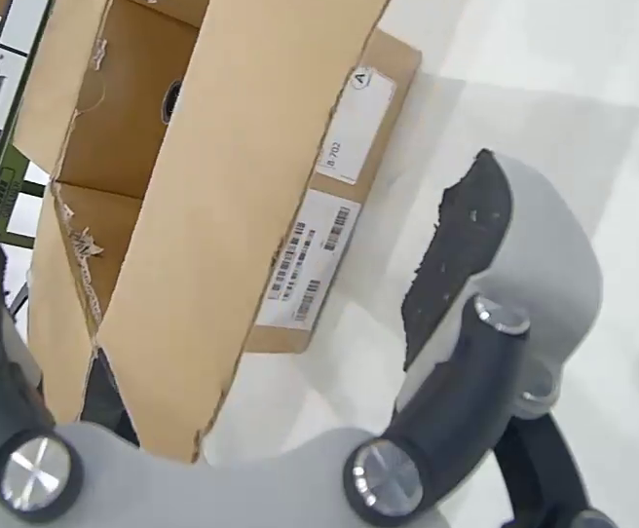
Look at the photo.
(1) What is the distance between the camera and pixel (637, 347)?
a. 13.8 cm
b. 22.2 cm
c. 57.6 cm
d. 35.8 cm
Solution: b. 22.2 cm
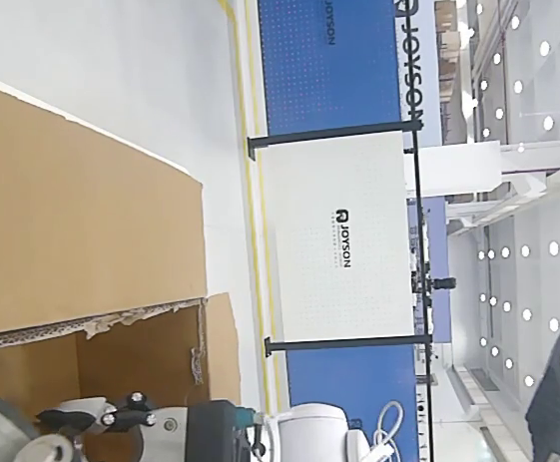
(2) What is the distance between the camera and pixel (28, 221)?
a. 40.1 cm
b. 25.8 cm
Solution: b. 25.8 cm
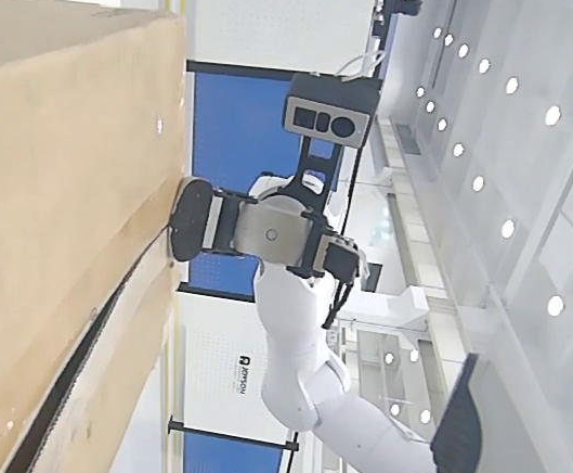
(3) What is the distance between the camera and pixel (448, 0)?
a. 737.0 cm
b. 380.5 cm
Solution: a. 737.0 cm
